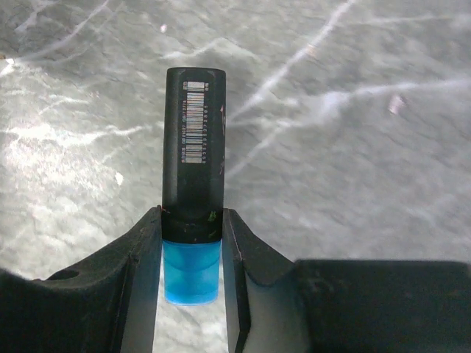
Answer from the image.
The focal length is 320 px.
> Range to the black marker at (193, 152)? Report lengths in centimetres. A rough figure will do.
The depth is 13 centimetres.
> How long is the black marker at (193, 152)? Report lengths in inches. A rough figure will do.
My estimate is 4 inches.
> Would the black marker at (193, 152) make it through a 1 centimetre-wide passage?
no
